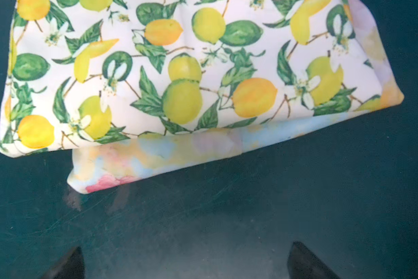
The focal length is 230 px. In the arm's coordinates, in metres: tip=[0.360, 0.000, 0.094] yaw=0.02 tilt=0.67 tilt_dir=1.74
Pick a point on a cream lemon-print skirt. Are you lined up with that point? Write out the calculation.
Cream lemon-print skirt: at (171, 44)
Where the gripper would land, going straight down: (197, 230)
Offset right in the picture ≈ -0.012 m
Offset up in the picture ≈ 0.108 m
Picture right, in the arm's axes = (cos(yaw), sin(yaw)) = (cos(0.02), sin(0.02)) = (1.000, 0.020)
Picture up, in the arm's axes = (-sin(yaw), cos(yaw)) = (-0.020, 1.000)
Move = offset right × picture right + offset up × picture up = -0.012 × (1.000, 0.020) + 0.108 × (-0.020, 1.000) = (-0.014, 0.108) m
New position = tip + move = (0.360, 0.000) + (-0.014, 0.108) = (0.346, 0.108) m
Length of the move = √((-0.014)² + 0.108²) = 0.109 m
Lined up (within 0.02 m)? 0.109 ≥ 0.02, so no
